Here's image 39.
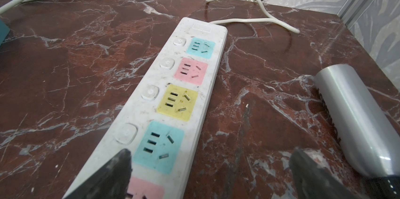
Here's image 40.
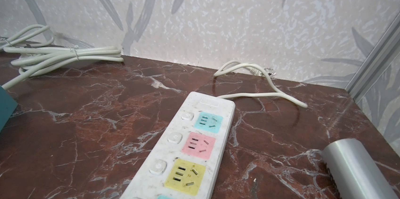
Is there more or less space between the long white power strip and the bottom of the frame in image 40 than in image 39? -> less
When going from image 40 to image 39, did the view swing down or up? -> down
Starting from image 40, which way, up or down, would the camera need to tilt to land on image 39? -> down
